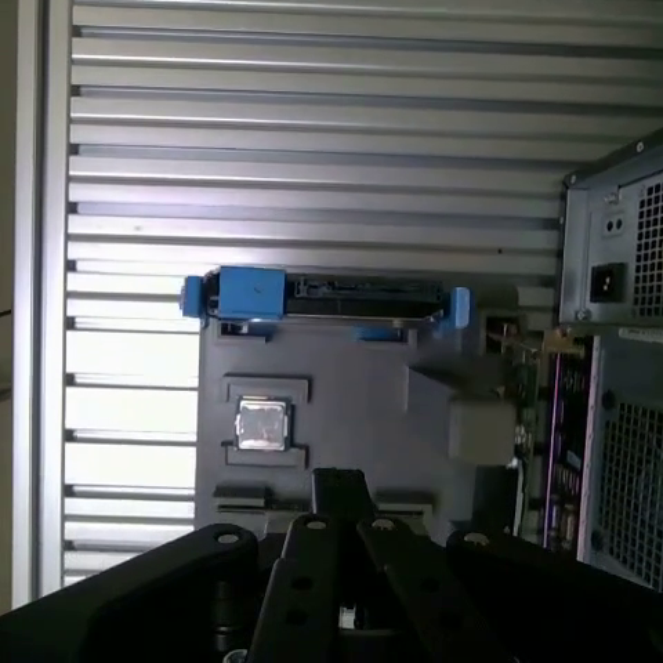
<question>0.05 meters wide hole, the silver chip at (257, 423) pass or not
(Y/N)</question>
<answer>Y</answer>
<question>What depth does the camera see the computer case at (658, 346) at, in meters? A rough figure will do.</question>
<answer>0.27 meters</answer>
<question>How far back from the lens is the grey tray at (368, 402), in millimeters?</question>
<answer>374 millimeters</answer>
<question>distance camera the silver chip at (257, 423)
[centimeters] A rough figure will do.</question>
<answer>36 centimeters</answer>
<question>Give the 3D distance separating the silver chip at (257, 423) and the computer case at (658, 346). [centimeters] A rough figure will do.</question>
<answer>23 centimeters</answer>
